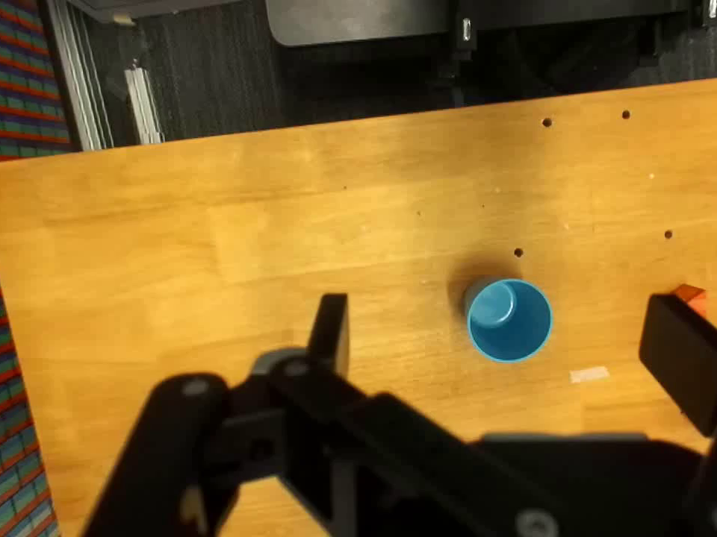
Question: distance camera the surface at column 304, row 254
A) 581 mm
B) 397 mm
Answer: A

Question: Give an estimate of the distance between the surface at column 471, row 51 and the surface at column 451, row 330.
A) 286 mm
B) 162 mm
Answer: A

Question: How far does the surface at column 258, row 30 lie from the point of view of this shot?
A) 762 mm
B) 458 mm
C) 1269 mm
Answer: C

Question: Depth reading at the surface at column 657, row 169?
A) 1003 mm
B) 1817 mm
C) 554 mm
Answer: C

Question: Compare the depth of the surface at column 518, row 500 and the surface at column 440, row 226. Which is farther?
A) the surface at column 440, row 226
B) the surface at column 518, row 500
Answer: A

Question: Please report the distance between the lens and the surface at column 471, row 51.
A) 269 mm
B) 380 mm
C) 757 mm
D) 536 mm
Answer: D

Question: How much is the distance from the surface at column 518, row 500 to the surface at column 304, row 254?
A) 518 mm
B) 261 mm
Answer: A

